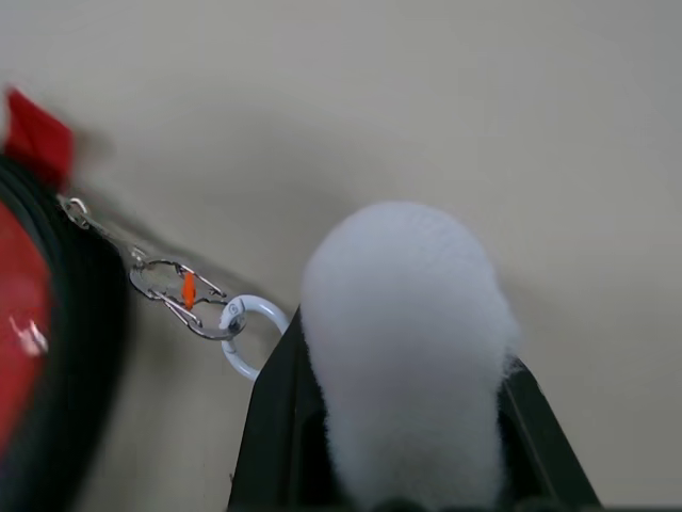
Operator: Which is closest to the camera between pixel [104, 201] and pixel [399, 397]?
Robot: pixel [399, 397]
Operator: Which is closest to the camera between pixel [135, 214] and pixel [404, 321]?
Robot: pixel [404, 321]
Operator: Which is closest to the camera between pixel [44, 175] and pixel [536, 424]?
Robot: pixel [536, 424]
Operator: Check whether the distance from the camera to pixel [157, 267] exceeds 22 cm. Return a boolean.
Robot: false
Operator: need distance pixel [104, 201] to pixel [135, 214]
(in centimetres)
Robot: 1.2 cm
